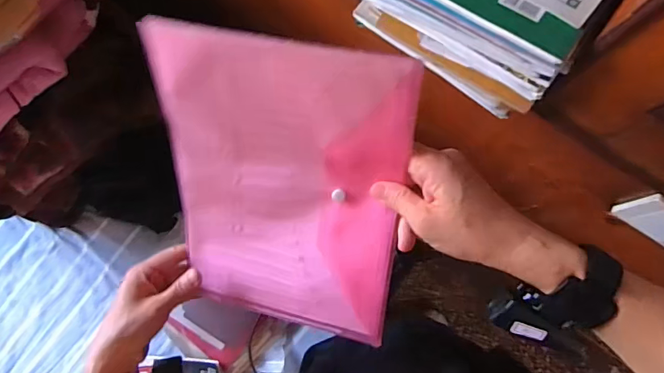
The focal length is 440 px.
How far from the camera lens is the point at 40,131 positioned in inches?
31.44

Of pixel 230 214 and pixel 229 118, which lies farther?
pixel 230 214

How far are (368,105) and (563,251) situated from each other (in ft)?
0.576

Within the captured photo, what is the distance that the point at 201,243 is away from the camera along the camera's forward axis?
1.563 feet

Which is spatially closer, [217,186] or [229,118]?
[229,118]

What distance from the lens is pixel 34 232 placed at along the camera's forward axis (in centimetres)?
99.8

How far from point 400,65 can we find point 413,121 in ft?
0.165

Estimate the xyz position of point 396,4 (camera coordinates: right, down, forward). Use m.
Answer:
(0.068, -0.200, 0.487)

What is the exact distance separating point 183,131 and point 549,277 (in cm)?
32.7

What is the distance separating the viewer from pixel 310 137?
0.380 m

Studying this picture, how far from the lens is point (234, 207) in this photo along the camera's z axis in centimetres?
44.8

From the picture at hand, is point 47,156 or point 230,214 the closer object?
point 230,214

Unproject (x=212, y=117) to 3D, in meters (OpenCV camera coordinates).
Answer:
(-0.108, -0.062, 0.389)

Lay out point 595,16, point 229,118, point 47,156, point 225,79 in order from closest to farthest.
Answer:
point 225,79 → point 229,118 → point 595,16 → point 47,156

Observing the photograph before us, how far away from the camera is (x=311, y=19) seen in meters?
0.746

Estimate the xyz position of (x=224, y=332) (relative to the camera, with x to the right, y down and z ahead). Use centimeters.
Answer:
(-22.3, 29.9, 90.1)

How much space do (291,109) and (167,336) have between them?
2.465 feet

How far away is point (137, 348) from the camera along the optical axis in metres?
0.441

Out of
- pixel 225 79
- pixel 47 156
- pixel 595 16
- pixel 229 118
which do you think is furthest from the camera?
pixel 47 156

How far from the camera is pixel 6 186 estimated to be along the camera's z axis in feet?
2.617

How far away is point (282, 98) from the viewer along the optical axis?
0.351 metres

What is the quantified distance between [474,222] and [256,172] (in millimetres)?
200

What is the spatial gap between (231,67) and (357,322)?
279mm
